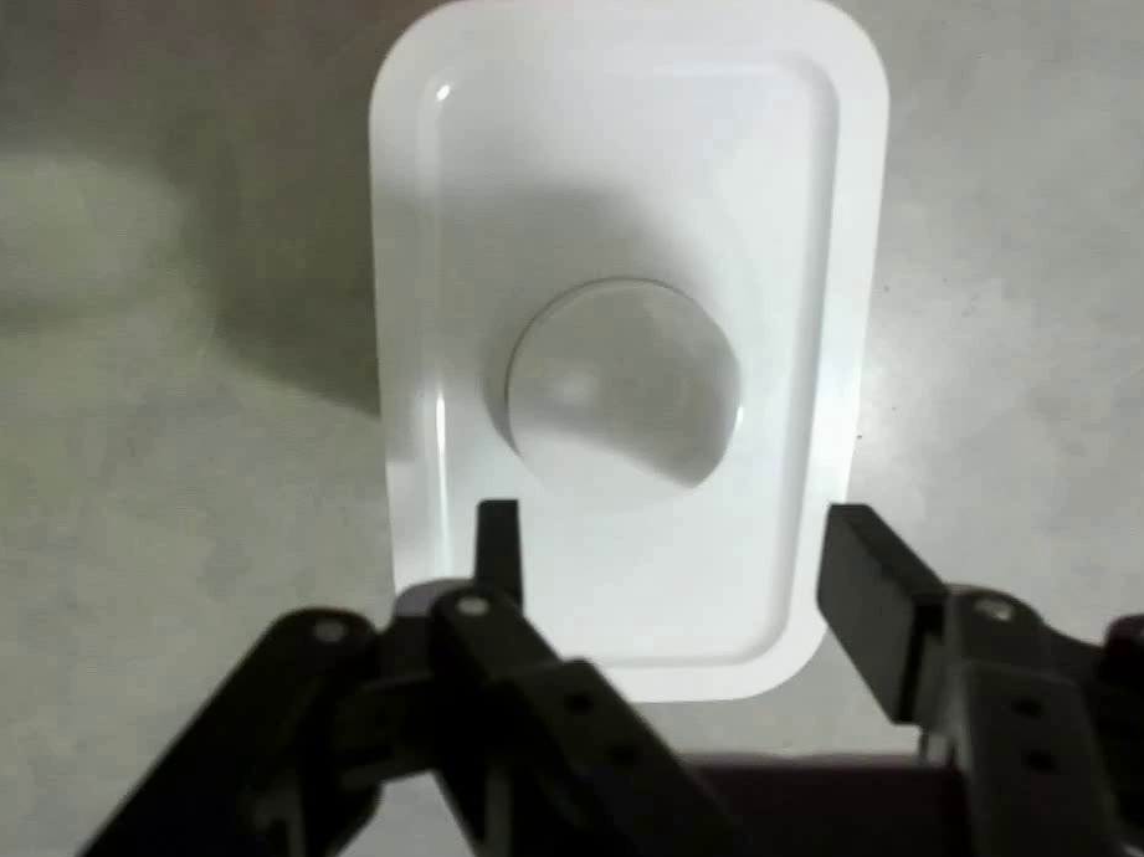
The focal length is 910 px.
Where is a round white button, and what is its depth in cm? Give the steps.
Location: (621, 370)
Edge pixels: (624, 280), (624, 506)
Span in pixels = 506 − 280 = 226 px
Actual span ≈ 5.1 cm
Distance from the camera = focal length × actual span / span in pixels = 910 × 5.1 / 226 = 20.5 cm
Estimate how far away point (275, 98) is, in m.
0.329
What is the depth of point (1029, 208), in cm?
34.8
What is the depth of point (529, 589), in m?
0.220
